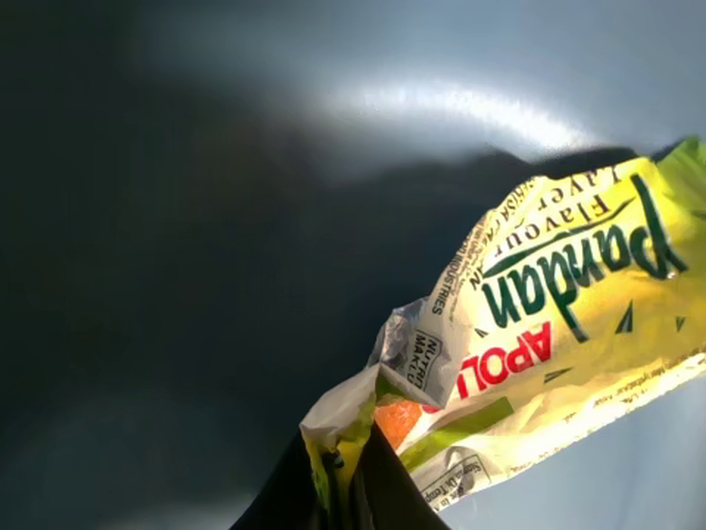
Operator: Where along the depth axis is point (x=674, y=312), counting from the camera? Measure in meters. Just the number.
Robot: 0.111
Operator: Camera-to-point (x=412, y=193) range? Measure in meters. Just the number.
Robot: 0.115
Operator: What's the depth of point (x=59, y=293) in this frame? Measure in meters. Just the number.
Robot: 0.096
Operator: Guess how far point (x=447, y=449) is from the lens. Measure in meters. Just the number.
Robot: 0.099
